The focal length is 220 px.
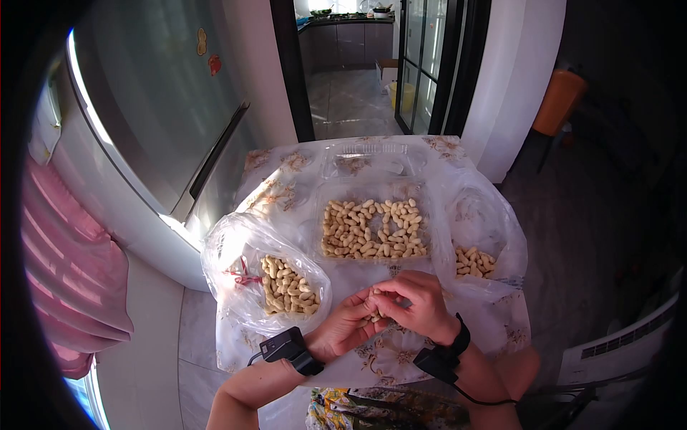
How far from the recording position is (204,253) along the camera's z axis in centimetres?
33.4

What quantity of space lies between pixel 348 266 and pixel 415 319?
175 mm

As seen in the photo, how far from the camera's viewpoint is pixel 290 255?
0.32m

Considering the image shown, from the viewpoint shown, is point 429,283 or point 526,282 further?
point 526,282

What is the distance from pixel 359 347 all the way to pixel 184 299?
3.618 ft

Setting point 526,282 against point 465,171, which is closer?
point 465,171

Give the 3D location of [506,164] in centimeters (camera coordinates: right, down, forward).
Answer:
(83.0, -25.5, 97.7)

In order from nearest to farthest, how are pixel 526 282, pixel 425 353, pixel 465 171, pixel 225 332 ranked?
pixel 425 353 < pixel 225 332 < pixel 465 171 < pixel 526 282

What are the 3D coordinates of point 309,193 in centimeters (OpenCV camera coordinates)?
(-10.7, -3.9, 50.0)

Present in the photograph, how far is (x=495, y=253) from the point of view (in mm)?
376

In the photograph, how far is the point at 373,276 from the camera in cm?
38.6

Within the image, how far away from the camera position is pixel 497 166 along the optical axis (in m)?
0.99

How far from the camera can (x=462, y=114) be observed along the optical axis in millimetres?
881

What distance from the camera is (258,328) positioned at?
280 mm

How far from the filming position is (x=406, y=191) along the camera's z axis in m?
0.49

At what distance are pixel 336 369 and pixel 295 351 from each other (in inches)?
3.79

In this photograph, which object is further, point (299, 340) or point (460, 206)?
point (460, 206)

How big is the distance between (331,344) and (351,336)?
3.2cm

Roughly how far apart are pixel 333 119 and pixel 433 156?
132.5 cm

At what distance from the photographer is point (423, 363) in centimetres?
23.1

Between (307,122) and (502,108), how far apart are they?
0.86 meters

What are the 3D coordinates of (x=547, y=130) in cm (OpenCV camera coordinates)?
(114.9, -48.1, 86.7)

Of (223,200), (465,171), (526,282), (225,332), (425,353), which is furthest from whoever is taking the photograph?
(526,282)
